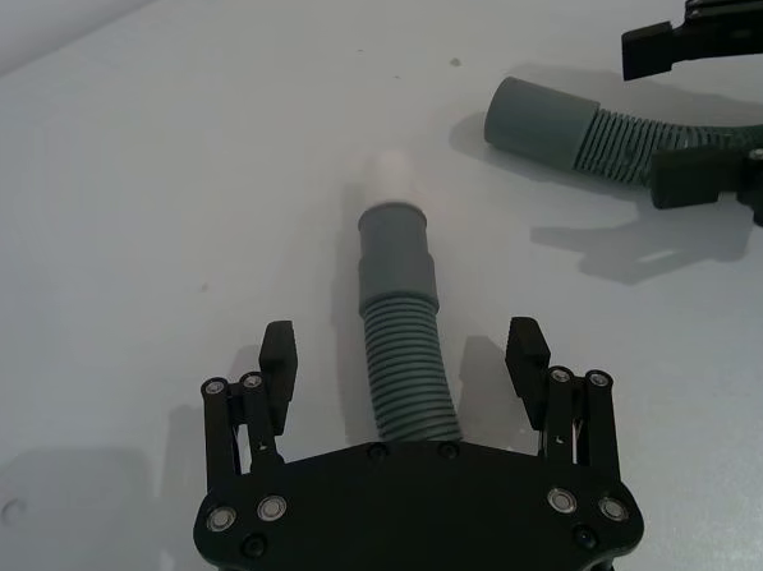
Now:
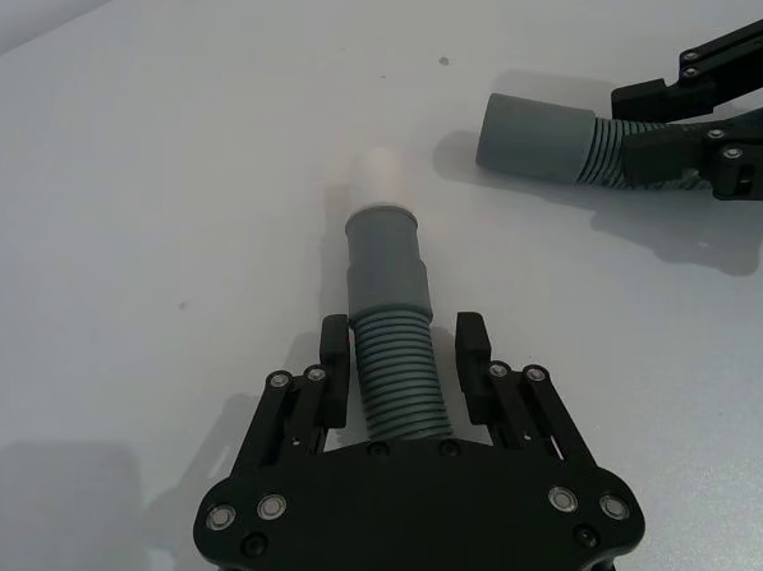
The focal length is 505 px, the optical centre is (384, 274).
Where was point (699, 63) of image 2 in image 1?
moved
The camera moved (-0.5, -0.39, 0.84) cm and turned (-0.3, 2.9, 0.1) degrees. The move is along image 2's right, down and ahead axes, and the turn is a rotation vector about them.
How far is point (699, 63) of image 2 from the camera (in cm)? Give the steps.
In image 1: it moved, so can't triangulate
Depth ≈ 16.5 cm
